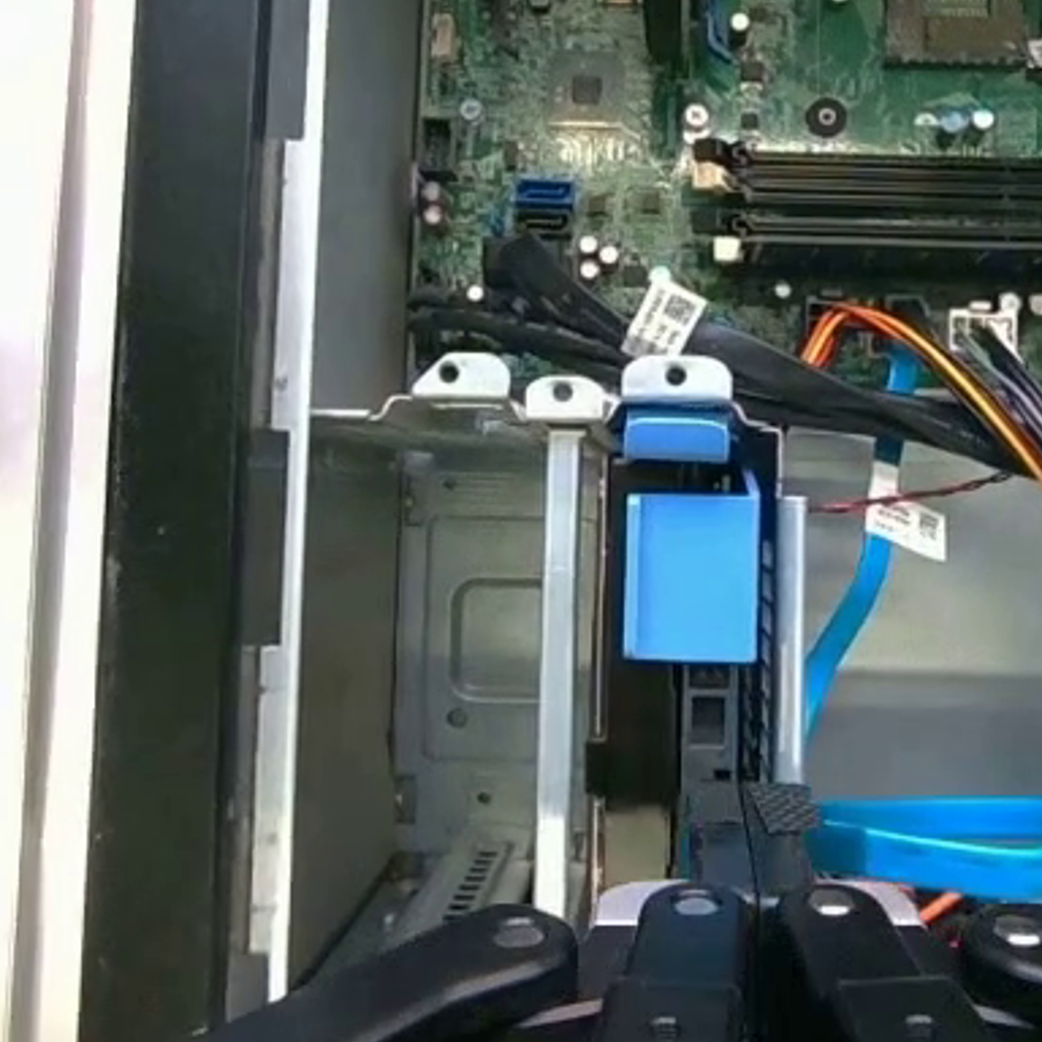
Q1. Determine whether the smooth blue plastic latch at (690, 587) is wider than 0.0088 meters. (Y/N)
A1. Y

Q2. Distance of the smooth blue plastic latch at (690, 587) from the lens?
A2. 6.7 inches

